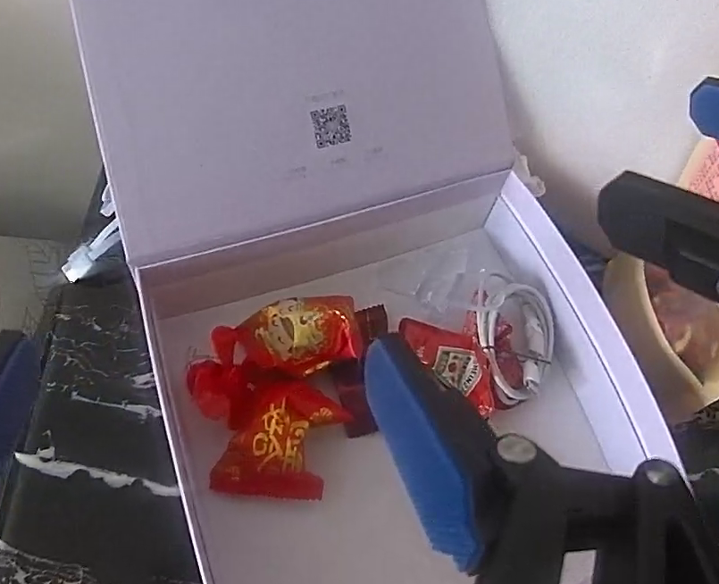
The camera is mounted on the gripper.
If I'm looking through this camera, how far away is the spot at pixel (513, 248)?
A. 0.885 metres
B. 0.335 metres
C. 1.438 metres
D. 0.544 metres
B

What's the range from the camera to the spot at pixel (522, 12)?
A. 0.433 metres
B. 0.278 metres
B

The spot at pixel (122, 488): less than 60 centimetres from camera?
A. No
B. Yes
B

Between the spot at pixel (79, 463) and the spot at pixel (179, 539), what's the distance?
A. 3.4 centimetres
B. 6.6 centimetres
B

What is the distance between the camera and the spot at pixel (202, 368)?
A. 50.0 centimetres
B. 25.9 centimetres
B

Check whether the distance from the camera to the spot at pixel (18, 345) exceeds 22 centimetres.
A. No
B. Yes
A

